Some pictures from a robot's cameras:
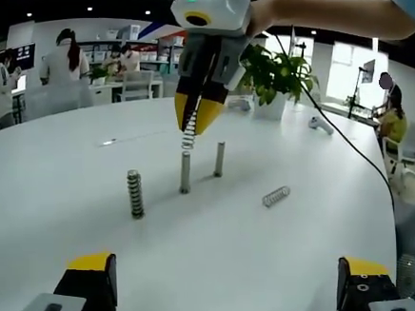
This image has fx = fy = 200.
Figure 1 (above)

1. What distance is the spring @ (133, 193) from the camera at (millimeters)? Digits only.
211
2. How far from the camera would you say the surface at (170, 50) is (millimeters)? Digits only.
3975
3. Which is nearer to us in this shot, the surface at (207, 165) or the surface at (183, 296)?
surface at (183, 296)
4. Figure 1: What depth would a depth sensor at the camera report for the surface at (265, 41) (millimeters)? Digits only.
5473
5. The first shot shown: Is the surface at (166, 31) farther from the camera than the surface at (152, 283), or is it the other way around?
surface at (166, 31)
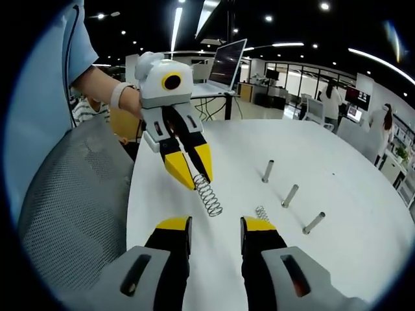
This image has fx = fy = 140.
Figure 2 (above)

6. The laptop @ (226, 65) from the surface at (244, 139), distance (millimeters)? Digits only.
361
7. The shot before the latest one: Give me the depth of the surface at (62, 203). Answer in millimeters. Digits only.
227
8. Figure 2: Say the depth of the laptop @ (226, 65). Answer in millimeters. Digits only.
517
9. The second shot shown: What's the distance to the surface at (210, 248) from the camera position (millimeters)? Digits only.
179
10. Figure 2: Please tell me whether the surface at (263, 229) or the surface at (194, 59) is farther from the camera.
surface at (194, 59)
